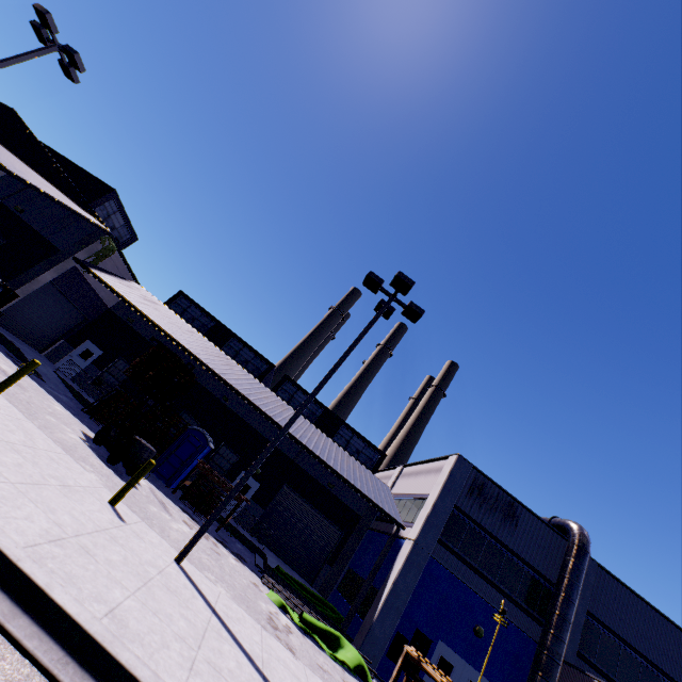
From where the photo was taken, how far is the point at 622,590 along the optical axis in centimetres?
1773

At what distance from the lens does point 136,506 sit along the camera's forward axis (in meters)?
9.99

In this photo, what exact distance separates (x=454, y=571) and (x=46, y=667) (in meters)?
17.3

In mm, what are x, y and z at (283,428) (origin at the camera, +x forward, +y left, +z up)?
(9492, 1587, -2447)

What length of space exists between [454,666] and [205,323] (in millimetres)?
27285

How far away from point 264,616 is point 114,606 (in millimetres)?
6992

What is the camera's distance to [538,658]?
14922 millimetres

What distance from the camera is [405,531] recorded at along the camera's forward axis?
18.3 meters

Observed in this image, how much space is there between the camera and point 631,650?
54.6 feet

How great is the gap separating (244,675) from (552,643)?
16447 millimetres

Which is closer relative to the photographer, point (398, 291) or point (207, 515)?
point (398, 291)

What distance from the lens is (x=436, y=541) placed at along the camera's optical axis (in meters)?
16.5

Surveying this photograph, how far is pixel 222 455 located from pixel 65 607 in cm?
2033

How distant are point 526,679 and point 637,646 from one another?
6508mm

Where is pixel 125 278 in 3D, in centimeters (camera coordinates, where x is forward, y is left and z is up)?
(2447, 1548, 447)

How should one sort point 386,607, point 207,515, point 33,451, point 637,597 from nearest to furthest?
1. point 33,451
2. point 386,607
3. point 207,515
4. point 637,597

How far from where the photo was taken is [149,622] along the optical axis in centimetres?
482

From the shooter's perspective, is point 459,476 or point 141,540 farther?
point 459,476

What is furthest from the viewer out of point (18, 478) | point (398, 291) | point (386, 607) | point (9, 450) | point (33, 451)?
point (386, 607)

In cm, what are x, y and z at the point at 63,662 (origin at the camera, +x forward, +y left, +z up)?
(348, 283, -328)

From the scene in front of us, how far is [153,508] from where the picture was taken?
11.2m

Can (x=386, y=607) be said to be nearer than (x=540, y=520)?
Yes

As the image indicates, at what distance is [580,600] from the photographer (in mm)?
16875
